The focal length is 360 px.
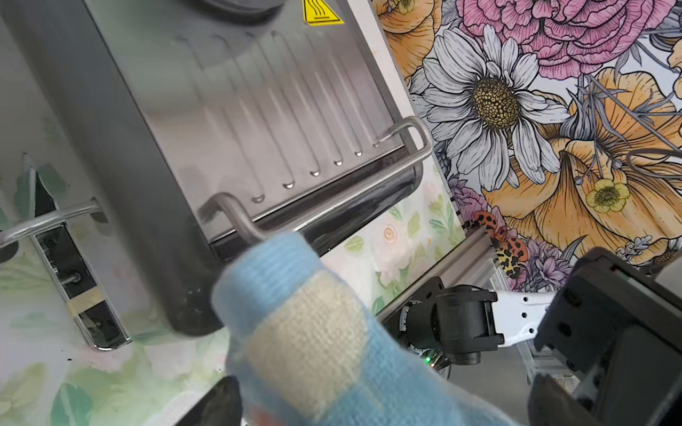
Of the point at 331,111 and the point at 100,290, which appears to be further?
the point at 100,290

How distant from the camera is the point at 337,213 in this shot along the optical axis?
0.573 feet

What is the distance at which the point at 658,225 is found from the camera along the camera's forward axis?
0.521m

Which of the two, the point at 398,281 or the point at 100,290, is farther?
the point at 398,281

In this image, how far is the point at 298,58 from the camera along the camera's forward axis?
0.189 meters

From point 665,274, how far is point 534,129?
567 mm

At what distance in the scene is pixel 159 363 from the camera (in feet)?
1.197

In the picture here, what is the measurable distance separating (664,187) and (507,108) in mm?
284

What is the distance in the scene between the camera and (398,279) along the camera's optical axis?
563 mm

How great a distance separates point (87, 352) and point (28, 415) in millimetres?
48

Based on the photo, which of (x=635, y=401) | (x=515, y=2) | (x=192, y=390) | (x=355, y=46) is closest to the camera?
(x=635, y=401)

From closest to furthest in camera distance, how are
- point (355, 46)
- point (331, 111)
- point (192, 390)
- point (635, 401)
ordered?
point (635, 401) < point (331, 111) < point (355, 46) < point (192, 390)

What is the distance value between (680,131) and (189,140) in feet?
2.157

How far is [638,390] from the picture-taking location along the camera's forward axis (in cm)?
11.4

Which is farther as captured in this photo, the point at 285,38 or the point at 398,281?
the point at 398,281

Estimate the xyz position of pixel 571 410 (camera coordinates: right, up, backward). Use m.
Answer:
(0.051, -0.041, -0.075)

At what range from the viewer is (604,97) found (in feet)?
1.727

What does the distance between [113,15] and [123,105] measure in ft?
0.111

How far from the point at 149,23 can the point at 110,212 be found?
0.071 metres

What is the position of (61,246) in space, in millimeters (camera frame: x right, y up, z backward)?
(-215, -23, -317)

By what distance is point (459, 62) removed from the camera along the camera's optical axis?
69.1cm

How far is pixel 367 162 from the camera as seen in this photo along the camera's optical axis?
0.650 ft

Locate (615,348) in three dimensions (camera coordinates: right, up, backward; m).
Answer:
(0.103, -0.048, -0.124)
